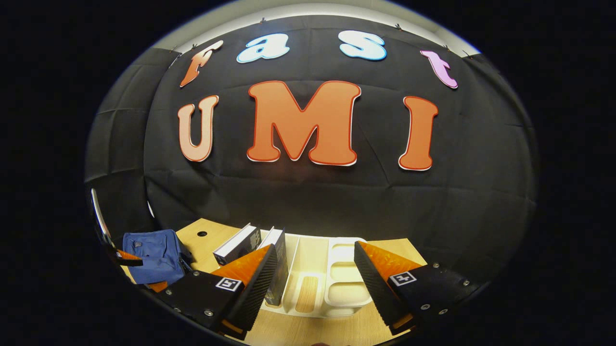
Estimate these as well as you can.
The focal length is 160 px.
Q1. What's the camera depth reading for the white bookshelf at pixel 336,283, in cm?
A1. 25.0 centimetres

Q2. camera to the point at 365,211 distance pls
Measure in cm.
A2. 50.5 centimetres

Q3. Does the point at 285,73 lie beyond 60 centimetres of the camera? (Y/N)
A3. N

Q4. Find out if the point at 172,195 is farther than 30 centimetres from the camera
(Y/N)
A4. Y

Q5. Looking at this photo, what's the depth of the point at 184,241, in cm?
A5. 49.7 centimetres

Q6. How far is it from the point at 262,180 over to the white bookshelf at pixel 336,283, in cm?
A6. 39.7 centimetres

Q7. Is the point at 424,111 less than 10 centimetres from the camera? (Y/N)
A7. N

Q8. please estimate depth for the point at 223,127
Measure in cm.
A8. 43.6 centimetres

